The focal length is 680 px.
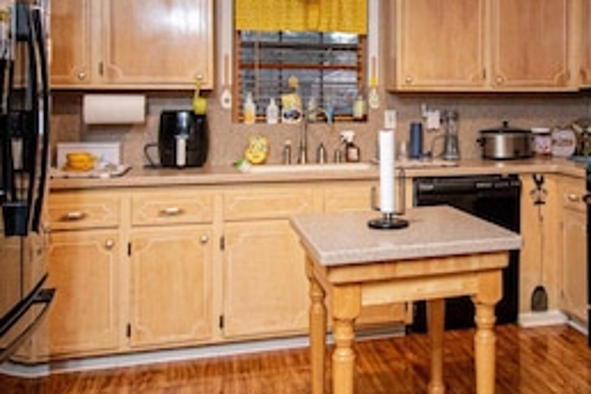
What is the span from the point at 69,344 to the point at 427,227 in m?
2.01

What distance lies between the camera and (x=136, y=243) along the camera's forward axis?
351 cm

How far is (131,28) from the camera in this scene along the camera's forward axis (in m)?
3.69

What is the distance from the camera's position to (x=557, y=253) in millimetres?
3788

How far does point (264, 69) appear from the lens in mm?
4146

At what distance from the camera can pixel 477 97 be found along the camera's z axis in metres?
4.24

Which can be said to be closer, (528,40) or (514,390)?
(514,390)

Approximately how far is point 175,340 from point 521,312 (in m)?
1.88

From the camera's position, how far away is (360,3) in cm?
407

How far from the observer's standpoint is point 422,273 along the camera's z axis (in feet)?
6.96

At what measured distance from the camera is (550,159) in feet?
13.3

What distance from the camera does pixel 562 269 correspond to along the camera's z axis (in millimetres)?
3777

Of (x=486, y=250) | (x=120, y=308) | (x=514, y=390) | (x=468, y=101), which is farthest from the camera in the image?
(x=468, y=101)

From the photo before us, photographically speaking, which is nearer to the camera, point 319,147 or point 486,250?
point 486,250

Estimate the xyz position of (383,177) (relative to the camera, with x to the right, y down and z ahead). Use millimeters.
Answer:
(303, -69, 2263)

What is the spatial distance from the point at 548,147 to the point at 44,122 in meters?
2.95

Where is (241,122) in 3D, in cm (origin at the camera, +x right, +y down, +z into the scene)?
(-30, -45, 410)

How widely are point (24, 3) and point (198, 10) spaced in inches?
59.5

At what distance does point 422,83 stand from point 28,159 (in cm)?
227

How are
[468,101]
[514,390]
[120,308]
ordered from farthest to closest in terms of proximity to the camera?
[468,101] → [120,308] → [514,390]

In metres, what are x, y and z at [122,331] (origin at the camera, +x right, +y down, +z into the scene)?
(-0.79, 0.62, 3.57)

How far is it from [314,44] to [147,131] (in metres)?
1.10
